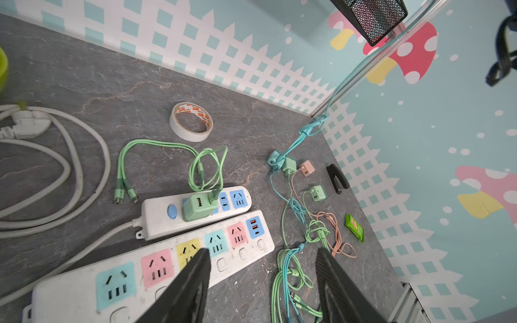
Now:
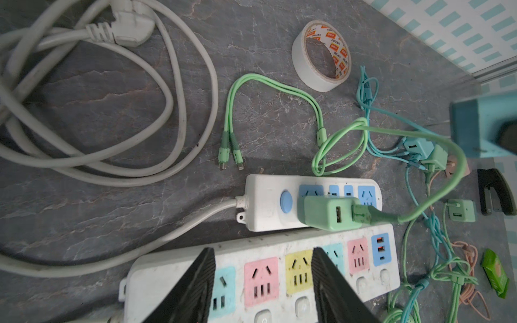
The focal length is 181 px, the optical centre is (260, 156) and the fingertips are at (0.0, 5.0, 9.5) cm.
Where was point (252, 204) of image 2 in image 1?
[145, 219]
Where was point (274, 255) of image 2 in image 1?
[166, 248]
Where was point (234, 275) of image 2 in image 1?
[133, 268]
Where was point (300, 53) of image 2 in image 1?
[173, 122]
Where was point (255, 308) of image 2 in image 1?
[154, 287]
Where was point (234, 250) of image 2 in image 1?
[131, 251]
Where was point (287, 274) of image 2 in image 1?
[179, 258]
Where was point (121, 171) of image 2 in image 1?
[20, 224]
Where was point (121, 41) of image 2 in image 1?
[21, 136]
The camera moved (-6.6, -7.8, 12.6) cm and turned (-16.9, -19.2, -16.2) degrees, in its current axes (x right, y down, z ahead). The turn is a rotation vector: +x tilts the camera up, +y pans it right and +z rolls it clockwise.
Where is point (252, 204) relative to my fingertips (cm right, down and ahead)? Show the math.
Same point in image 1: (145, 219)
Lens distortion: small
Corrected for the turn = (145, 219) rotated by (16.9, 19.2, 16.2) degrees = (216, 138)
Shift in y = 138 - 204 = -66 px
Pixels from centre = 138 - 156 = -18 px
Depth = (focal length × move down - pixels from centre × move ahead) / shift = (181 × (-7.8) - (-18) × 12.6) / (-66) = (-1411.8 - (-226.8)) / (-66) = -1185 / (-66) = 18.0 cm
Right of the camera ≈ -0.8 cm
Down from the camera ≈ 4.5 cm
Offset = (right, down, depth) - fingertips = (-0.8, 4.5, 18.0) - (0.0, 5.0, 9.5) = (-0.8, -0.5, 8.5) cm
Would closing now pinch that exact spot? no
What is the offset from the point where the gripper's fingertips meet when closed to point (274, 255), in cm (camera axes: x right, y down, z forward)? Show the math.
Same point in image 1: (166, 248)
Lens distortion: small
Corrected for the turn = (166, 248) rotated by (16.9, 19.2, 16.2) degrees = (227, 166)
Shift in y = 166 - 255 = -89 px
Pixels from centre = 166 - 156 = 10 px
Depth = (focal length × move down - pixels from centre × move ahead) / shift = (181 × (-7.8) - 10 × 12.6) / (-89) = (-1411.8 - 126) / (-89) = -1537.8 / (-89) = 17.3 cm
Right of the camera ≈ 1.3 cm
Down from the camera ≈ 8.9 cm
Offset = (right, down, depth) - fingertips = (1.3, 8.9, 17.3) - (0.0, 5.0, 9.5) = (1.3, 3.9, 7.8) cm
Would closing now pinch that exact spot? no
